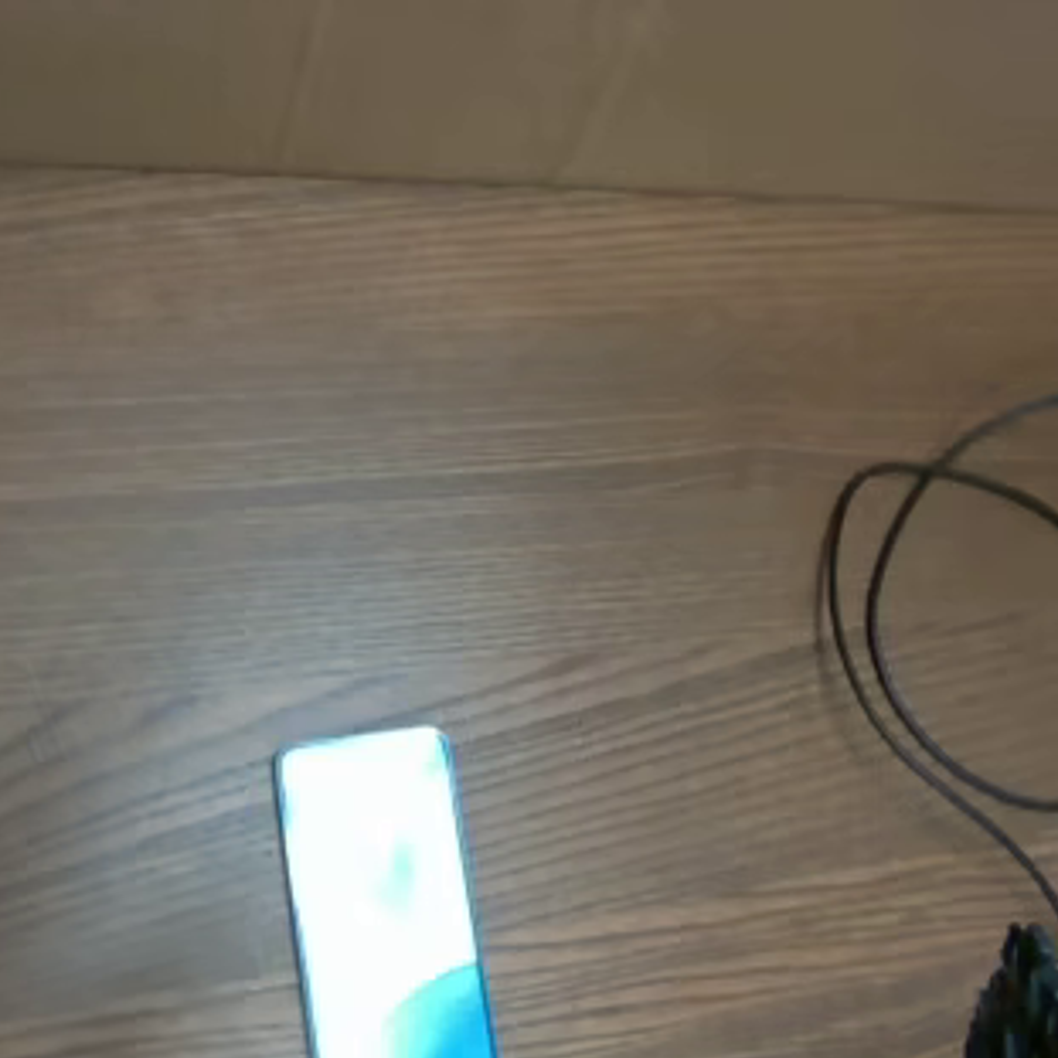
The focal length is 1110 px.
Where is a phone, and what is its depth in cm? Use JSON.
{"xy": [399, 1015], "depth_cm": 45.9}
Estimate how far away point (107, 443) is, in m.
0.49
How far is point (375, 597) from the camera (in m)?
0.51
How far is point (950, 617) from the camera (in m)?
0.61
